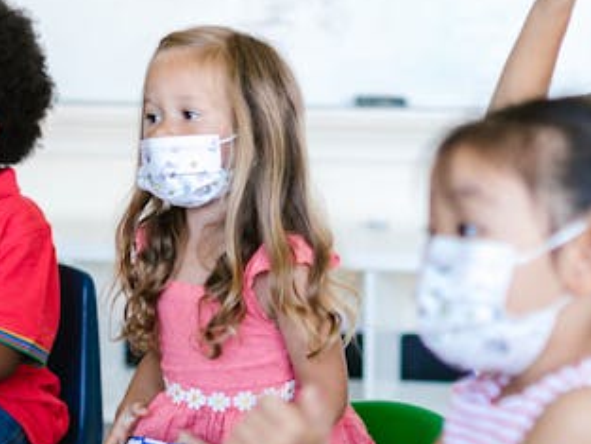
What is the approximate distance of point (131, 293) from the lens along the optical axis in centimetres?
209

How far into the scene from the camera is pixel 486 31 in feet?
13.7

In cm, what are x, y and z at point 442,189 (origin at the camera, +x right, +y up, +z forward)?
(11, 2, 116)

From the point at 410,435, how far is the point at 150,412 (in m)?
0.40

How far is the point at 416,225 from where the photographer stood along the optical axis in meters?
4.31

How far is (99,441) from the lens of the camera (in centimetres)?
221

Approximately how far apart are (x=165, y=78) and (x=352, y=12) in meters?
2.27

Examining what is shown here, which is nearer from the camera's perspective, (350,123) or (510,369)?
(510,369)

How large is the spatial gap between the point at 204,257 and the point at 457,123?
89 centimetres

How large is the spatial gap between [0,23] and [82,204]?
2022mm

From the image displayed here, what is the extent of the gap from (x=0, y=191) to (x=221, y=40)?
1.60 ft

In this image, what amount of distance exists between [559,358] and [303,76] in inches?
124

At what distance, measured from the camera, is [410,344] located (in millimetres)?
4463

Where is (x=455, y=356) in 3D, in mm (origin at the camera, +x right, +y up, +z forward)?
(128, -107, 1185)

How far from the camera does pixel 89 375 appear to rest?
225 centimetres

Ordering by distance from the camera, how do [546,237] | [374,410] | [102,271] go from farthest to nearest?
1. [102,271]
2. [374,410]
3. [546,237]

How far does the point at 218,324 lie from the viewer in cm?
195

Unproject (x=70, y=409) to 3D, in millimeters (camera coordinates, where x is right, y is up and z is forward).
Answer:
(-344, -286, 2272)

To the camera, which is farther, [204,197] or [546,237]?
[204,197]

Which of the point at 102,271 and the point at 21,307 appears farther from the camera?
the point at 102,271

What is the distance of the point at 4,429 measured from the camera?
2.12m

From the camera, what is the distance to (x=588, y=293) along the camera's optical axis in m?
1.15

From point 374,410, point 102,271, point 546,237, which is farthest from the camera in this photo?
point 102,271
